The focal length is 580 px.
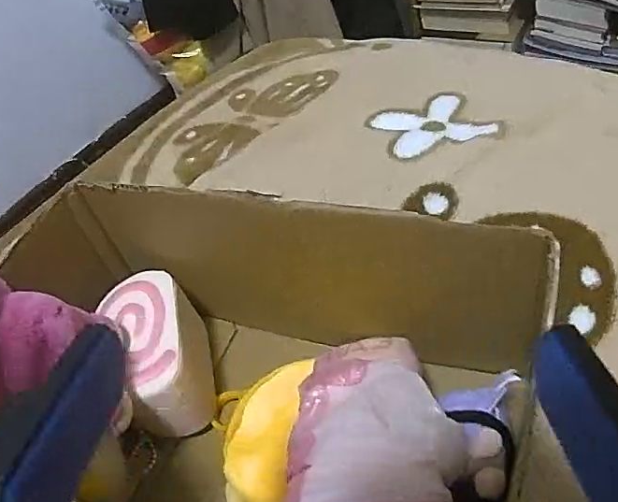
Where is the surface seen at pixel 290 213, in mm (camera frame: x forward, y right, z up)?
(241, -8, 16)

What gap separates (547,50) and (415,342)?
974 mm

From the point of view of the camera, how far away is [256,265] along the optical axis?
28.0cm

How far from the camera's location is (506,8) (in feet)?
3.319

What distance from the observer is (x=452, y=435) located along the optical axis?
0.573 ft

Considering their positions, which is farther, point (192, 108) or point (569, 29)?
point (569, 29)

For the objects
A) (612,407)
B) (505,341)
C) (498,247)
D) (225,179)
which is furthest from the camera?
(225,179)

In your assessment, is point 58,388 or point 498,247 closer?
point 58,388

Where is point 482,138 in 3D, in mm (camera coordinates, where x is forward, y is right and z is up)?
(414, 131, 83)

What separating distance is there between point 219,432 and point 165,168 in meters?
0.285

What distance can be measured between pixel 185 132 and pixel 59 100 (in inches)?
31.79

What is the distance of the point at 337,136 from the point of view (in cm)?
46.1

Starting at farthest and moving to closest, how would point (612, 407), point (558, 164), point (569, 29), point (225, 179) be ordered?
point (569, 29) → point (225, 179) → point (558, 164) → point (612, 407)

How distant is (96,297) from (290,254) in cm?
13.2

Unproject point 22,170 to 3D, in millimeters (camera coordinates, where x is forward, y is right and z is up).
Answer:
(1184, -649, 165)

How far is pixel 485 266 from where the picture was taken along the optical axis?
0.219 meters

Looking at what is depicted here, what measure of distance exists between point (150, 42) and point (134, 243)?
98.2 centimetres

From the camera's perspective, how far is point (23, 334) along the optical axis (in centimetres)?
21.1

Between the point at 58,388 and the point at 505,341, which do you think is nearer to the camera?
the point at 58,388

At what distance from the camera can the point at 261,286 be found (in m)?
0.294

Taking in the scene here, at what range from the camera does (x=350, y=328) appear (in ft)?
0.960

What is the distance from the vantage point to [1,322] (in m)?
0.209

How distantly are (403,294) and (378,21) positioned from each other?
107.5 centimetres
